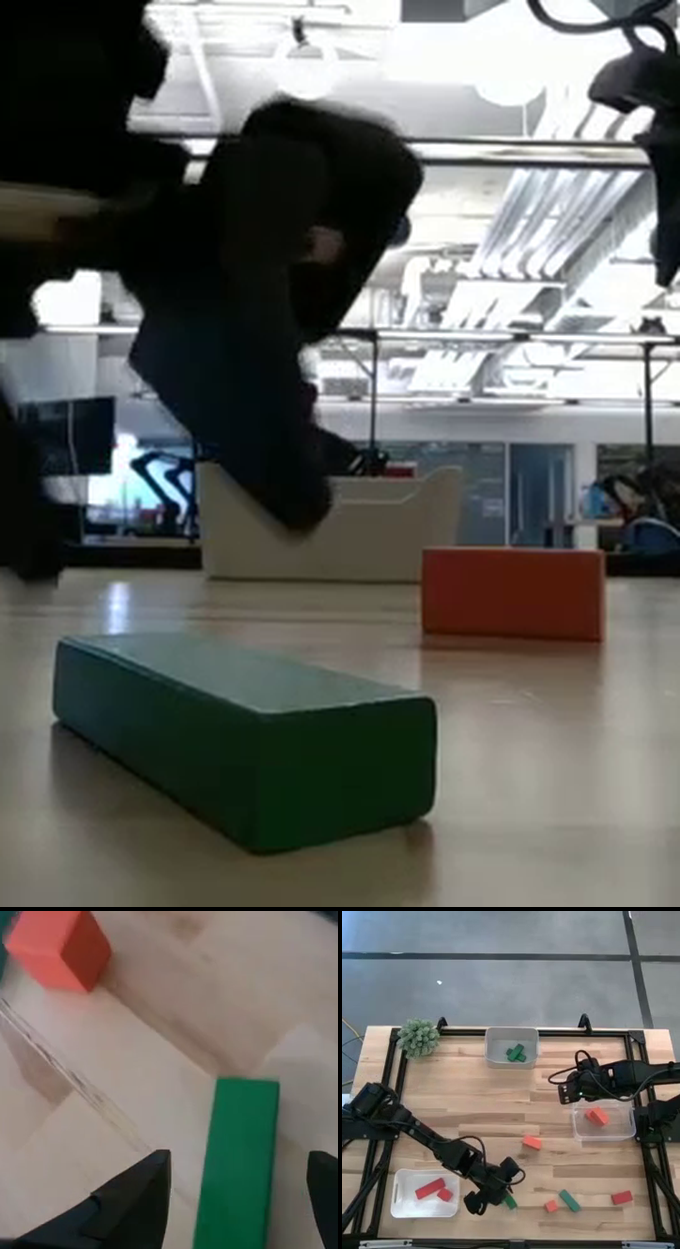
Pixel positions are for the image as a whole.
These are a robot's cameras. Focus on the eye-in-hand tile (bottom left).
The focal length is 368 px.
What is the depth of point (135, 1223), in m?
0.068
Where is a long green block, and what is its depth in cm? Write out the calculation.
Position in the image: (234, 1186)
Edges: (201, 1183), (272, 1191)
Apparent size = sqrt((272 - 201)^2 + (1191 - 1183)^2) = 71 px
Real size: about 2.4 cm
Distance from the camera = focal length * real size / apparent size = 368 * 2.4 / 71 = 12.4 cm
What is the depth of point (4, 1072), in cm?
17.4
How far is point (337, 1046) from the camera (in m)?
0.148
